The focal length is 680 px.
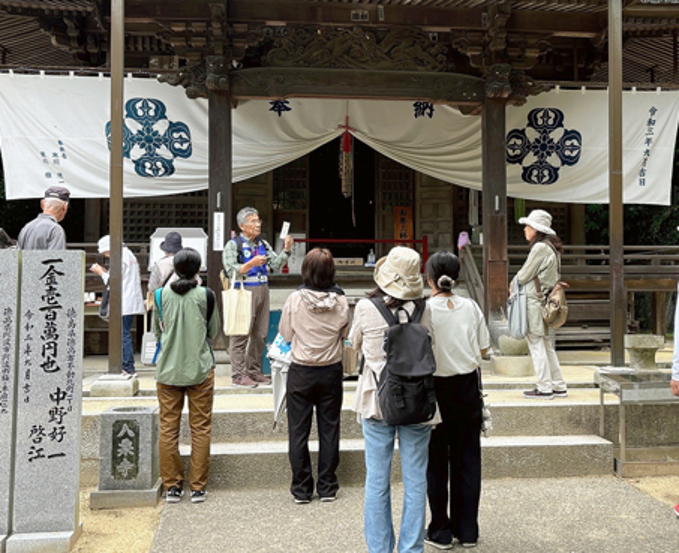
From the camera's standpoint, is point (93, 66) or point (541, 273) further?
point (93, 66)

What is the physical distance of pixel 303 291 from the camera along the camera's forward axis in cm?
492

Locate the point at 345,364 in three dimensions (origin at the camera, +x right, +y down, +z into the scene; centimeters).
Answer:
(4, 58, 456)

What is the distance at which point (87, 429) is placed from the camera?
19.0ft

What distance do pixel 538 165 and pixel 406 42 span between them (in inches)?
101

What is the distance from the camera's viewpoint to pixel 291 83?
8442 mm

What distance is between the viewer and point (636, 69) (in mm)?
10731

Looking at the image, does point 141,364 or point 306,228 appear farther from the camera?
point 306,228

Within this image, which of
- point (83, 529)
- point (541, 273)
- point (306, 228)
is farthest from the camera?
point (306, 228)

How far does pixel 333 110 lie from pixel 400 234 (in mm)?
3858

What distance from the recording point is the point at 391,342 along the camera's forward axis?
3.77m

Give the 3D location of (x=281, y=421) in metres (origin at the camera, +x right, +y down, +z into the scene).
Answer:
(-0.50, 1.23, 5.92)

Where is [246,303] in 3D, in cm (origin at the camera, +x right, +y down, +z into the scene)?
(-90, 26, 672)

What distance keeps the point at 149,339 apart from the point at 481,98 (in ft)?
16.6

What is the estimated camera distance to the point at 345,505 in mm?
5003

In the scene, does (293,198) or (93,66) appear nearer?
(93,66)

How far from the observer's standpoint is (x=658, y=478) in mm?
5611

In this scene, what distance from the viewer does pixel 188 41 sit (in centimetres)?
814

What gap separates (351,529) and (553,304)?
3072mm

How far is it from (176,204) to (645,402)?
8.18 metres

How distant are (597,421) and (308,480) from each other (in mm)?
2688

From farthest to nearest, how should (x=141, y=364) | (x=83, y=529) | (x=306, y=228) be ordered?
(x=306, y=228), (x=141, y=364), (x=83, y=529)

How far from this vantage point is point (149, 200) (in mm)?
11369
